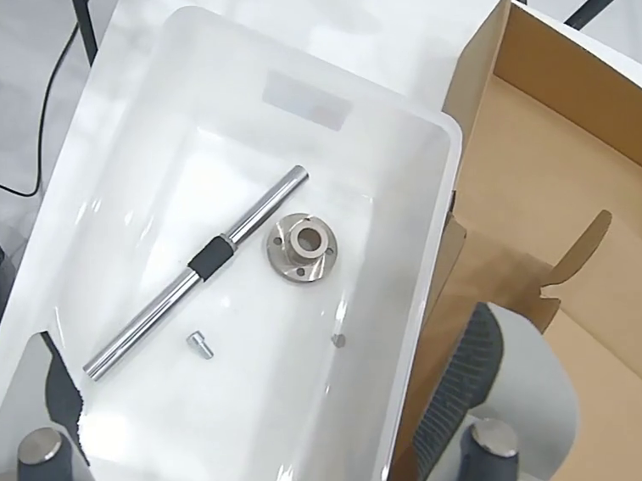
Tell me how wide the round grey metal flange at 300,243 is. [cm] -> 5.7cm
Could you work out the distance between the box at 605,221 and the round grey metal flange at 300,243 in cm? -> 19.8cm
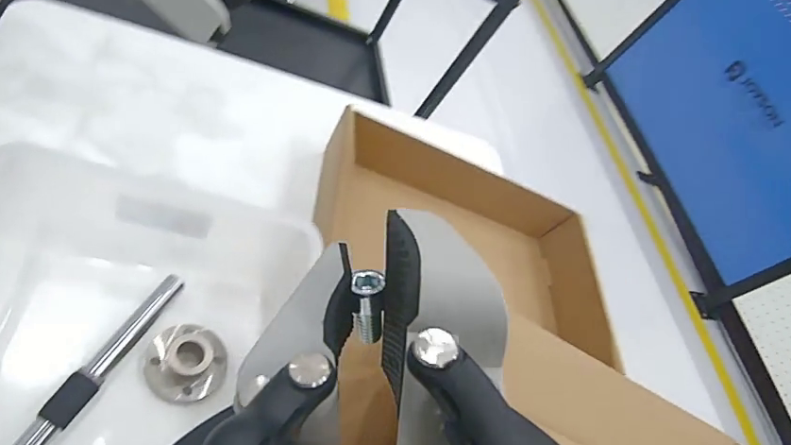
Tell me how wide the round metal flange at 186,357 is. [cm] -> 5.2cm
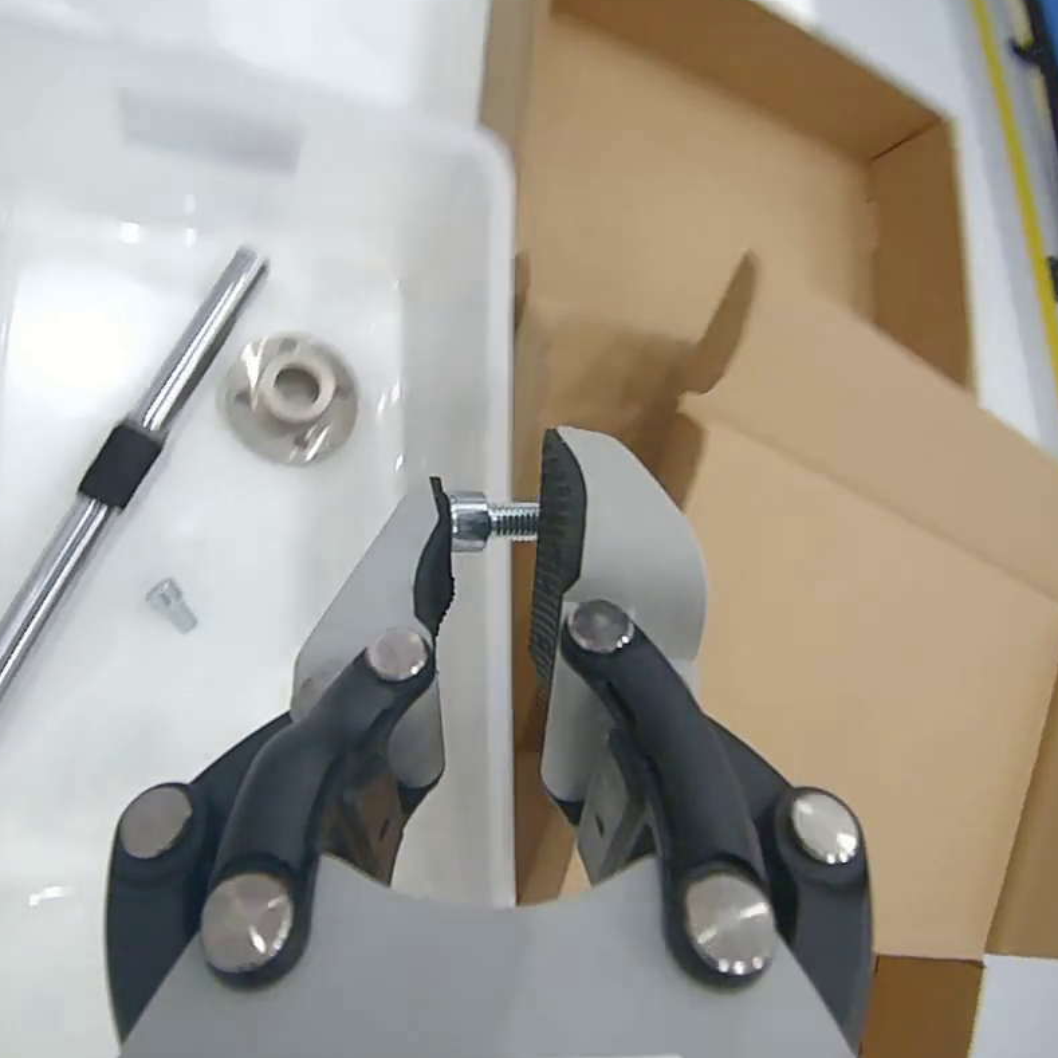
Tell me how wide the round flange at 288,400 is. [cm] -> 5.5cm
